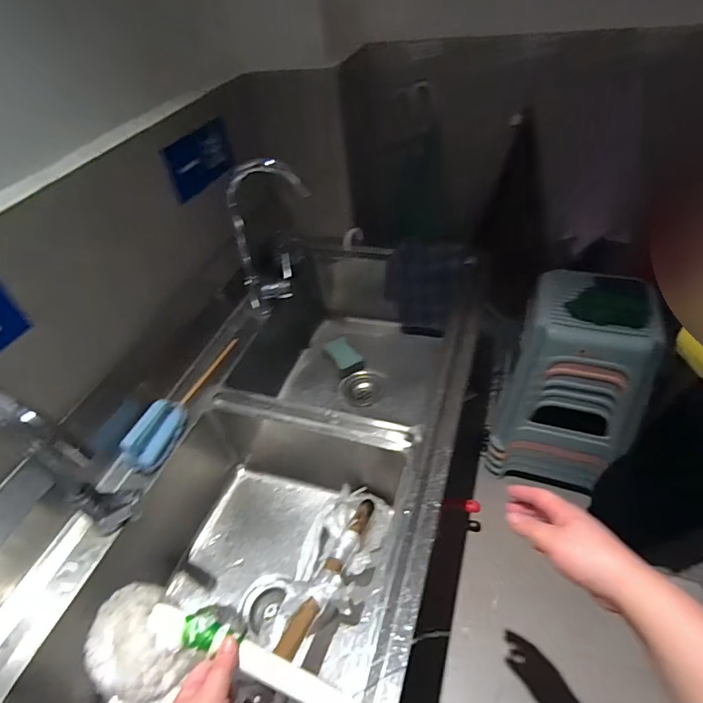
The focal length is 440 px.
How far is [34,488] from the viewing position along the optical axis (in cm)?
66.2

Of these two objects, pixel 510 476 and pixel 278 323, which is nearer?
pixel 278 323

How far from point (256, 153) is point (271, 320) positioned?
437 mm

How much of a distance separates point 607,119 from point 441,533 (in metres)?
1.17

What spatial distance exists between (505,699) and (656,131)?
1.40 m

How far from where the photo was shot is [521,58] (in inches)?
39.91

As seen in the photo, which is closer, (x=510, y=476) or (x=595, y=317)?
(x=595, y=317)

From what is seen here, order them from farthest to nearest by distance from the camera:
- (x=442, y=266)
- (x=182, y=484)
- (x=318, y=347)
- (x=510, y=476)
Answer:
(x=510, y=476) → (x=318, y=347) → (x=442, y=266) → (x=182, y=484)

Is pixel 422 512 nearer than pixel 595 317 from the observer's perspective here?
Yes

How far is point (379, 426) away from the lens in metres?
0.81

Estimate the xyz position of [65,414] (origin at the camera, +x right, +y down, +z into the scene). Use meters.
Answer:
(-0.445, 0.098, 0.687)

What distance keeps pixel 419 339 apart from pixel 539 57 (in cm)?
71.6

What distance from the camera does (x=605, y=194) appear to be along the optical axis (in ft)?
3.66

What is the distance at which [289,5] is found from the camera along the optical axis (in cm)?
86.8

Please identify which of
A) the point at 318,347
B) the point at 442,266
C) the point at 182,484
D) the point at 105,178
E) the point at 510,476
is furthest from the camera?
the point at 510,476

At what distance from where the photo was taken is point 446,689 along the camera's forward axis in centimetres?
112.2

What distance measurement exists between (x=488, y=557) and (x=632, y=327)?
0.76 meters

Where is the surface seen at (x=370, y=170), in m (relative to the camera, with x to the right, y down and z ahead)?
(0.054, -0.501, 1.221)

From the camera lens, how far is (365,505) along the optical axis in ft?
2.66

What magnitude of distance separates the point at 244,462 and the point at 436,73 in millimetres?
1048

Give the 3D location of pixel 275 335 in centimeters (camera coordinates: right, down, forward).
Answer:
(-19.1, -4.0, 110.3)

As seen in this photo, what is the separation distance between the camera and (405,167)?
4.072 ft

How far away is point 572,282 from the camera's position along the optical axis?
3.882 ft
